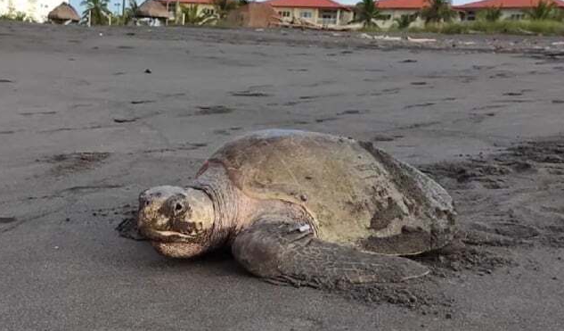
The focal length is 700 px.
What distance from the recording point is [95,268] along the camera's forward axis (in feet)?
7.96

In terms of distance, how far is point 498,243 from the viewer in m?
2.77

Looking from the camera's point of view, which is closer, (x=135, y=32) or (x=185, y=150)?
(x=185, y=150)

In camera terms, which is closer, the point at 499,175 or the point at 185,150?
the point at 499,175

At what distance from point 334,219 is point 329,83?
20.3 ft

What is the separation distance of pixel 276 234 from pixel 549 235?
1245 millimetres

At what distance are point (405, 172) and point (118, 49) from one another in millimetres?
9727

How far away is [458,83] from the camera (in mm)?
8782

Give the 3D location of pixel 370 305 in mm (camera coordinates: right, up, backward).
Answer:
(265, -420, -2102)

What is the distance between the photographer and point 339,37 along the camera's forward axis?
18.9m

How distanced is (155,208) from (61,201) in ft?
4.11

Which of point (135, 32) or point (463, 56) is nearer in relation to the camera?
point (463, 56)

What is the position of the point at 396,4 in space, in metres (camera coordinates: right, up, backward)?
(8.86, 12.36, -54.05)

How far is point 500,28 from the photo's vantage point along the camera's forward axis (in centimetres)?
2519

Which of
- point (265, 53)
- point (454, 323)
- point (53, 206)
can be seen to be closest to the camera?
point (454, 323)

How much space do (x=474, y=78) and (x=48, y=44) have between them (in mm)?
7025

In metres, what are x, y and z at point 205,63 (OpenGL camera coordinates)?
(-1.11, 1.47, -10.22)

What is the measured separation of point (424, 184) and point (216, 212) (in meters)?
0.92

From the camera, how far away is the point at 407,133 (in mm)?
5455

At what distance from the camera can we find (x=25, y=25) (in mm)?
18002

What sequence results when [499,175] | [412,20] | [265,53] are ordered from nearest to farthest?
[499,175], [265,53], [412,20]

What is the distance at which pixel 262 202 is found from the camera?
8.26 feet

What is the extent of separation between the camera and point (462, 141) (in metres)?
5.16
